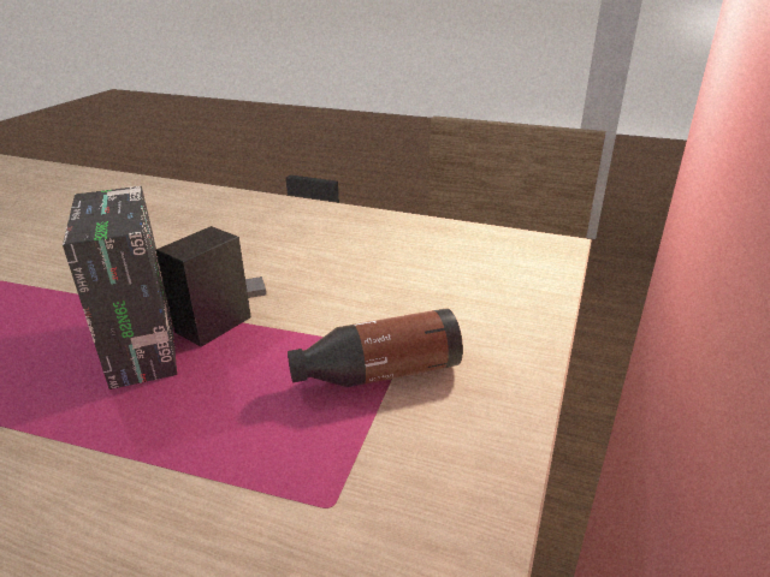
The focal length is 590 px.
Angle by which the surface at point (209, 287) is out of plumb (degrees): 0°
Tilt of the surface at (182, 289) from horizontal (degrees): 89°
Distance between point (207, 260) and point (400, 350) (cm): 21.5 cm
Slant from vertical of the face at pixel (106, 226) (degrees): 90°
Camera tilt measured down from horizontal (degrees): 31°
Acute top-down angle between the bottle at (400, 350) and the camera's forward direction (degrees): 74°
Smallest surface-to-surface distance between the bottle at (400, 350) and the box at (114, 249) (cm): 11.3 cm
